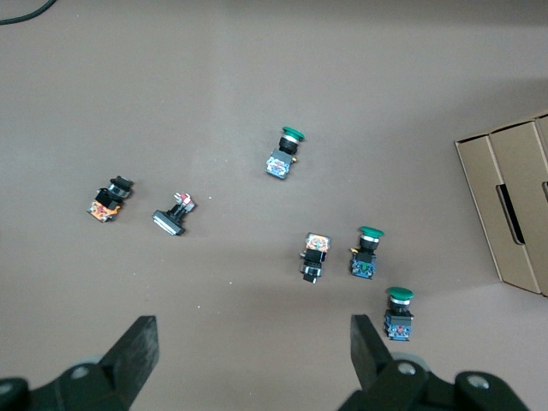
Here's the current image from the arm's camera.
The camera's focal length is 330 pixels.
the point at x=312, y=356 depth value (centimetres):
54.9
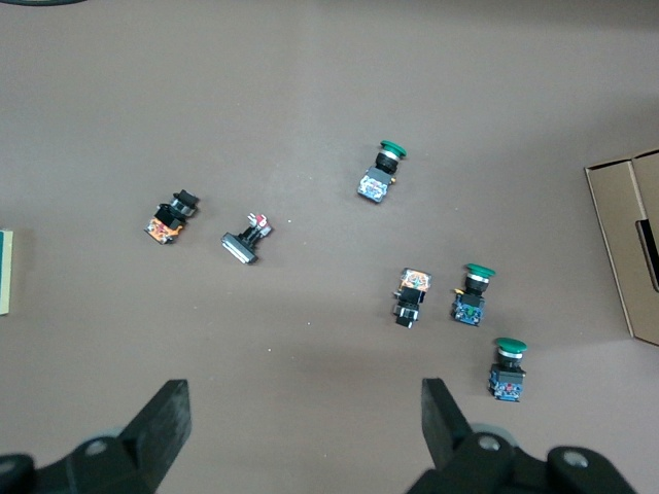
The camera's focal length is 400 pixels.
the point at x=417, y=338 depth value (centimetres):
55.2
